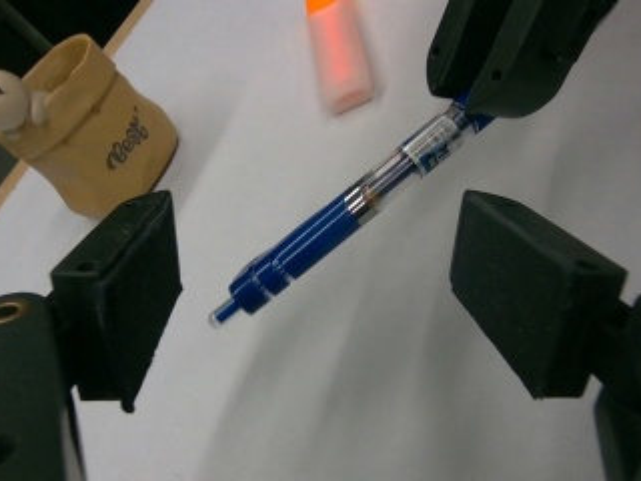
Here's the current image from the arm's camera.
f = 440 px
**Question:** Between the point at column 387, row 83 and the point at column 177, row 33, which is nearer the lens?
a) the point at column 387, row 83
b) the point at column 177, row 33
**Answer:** a) the point at column 387, row 83

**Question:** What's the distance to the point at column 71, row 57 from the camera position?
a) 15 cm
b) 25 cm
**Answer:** b) 25 cm

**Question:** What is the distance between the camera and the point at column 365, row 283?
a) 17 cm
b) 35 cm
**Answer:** a) 17 cm

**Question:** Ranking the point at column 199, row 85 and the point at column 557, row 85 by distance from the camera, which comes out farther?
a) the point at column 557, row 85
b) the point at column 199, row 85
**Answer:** b) the point at column 199, row 85

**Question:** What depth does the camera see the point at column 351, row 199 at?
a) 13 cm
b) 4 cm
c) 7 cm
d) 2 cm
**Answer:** a) 13 cm

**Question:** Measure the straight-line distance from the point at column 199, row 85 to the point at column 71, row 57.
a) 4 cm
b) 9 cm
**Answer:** b) 9 cm

